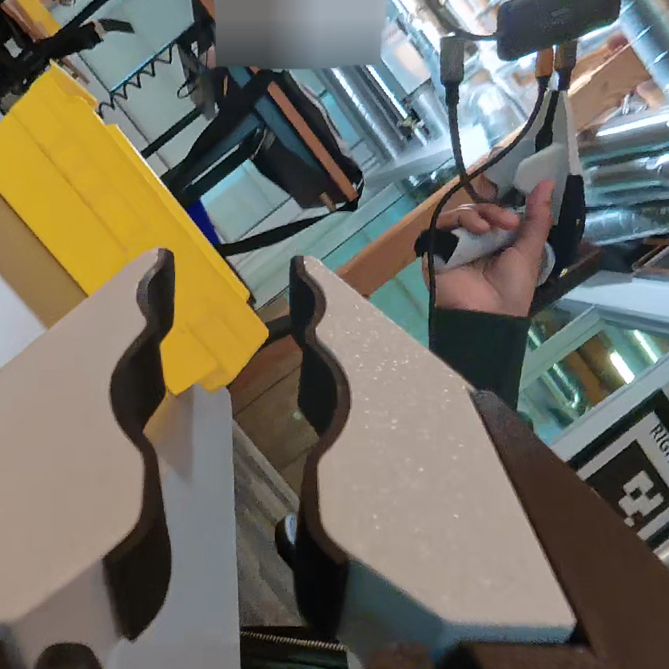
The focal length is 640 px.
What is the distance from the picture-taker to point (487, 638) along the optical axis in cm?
6.7

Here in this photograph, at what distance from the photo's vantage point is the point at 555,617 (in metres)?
0.069

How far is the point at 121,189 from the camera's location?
19.46 inches

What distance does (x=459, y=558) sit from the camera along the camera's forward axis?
0.073 m

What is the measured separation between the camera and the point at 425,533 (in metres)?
0.076

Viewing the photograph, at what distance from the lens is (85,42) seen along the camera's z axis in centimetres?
364.2

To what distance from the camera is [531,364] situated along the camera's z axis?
4.472 metres

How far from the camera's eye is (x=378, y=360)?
0.335ft
